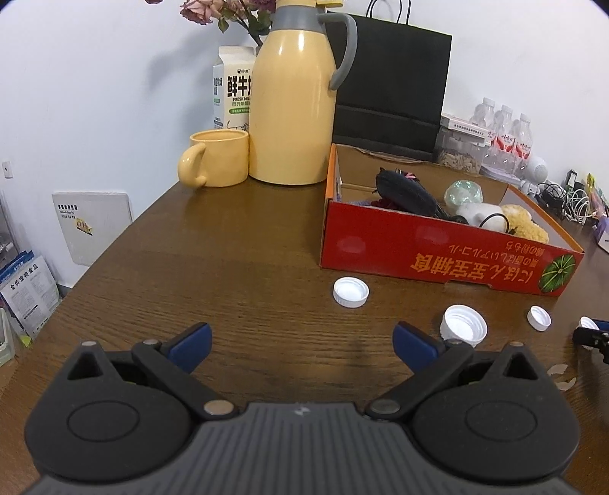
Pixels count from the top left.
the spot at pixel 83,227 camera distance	33 in
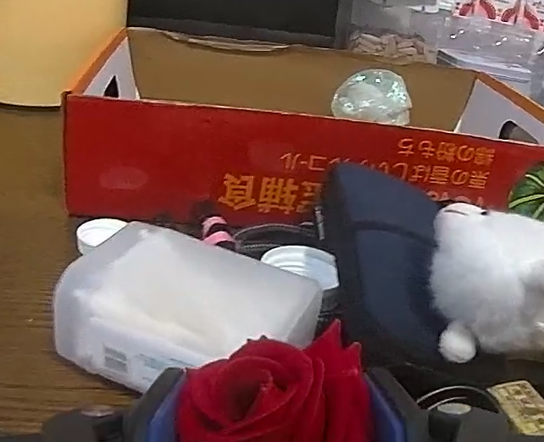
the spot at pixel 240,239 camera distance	13 in
